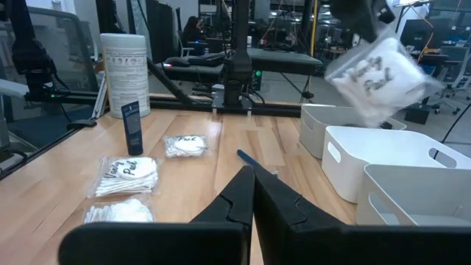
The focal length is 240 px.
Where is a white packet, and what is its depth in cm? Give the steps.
Location: (377, 76)
Edge pixels: (354, 48), (405, 106)
Size in pixels = √((405 − 354)² + (106 − 48)²) = 77 px
Physical size ≈ 10.4 cm
Depth = focal length × physical size ÷ size in pixels = 240 × 10.4 ÷ 77 = 32.4 cm
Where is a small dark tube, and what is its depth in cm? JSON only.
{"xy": [129, 110], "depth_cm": 43.3}
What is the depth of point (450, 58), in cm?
361.0
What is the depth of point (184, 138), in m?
0.497
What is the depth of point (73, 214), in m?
0.306
